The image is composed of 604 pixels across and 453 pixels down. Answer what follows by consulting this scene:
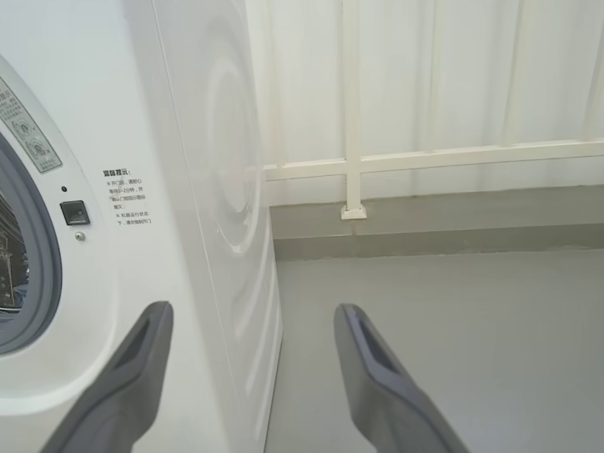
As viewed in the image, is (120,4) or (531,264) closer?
(120,4)

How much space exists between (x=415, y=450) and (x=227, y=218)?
0.420 metres

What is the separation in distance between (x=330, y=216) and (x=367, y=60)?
1.466 feet

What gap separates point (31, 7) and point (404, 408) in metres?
0.328

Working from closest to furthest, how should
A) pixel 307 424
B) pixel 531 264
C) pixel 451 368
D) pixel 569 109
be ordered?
1. pixel 307 424
2. pixel 451 368
3. pixel 531 264
4. pixel 569 109

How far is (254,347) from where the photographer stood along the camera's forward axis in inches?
22.71

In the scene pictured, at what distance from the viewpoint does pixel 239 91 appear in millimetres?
581

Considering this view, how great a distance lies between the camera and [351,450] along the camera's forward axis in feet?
2.009

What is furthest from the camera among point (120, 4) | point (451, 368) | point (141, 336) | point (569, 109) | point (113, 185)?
point (569, 109)

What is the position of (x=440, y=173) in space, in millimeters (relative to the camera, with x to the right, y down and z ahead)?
(426, -161, 1377)

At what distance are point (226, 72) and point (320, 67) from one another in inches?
29.91

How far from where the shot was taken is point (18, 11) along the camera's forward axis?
26.6 centimetres

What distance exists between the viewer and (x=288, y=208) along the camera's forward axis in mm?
1449

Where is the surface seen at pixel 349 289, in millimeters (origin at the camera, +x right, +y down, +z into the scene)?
(122, 163, 1064)

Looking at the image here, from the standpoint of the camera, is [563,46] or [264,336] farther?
[563,46]

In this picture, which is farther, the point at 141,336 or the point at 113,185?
the point at 113,185

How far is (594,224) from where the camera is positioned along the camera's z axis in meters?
1.127

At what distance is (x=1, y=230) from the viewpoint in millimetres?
510

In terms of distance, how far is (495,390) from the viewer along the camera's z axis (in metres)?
0.716

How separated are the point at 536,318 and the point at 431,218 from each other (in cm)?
42.9

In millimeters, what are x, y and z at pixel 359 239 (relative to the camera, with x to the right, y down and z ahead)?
(161, 37, 1199)

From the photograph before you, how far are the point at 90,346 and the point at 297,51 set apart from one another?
1032 mm

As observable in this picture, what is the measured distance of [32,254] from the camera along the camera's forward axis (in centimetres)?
35.5
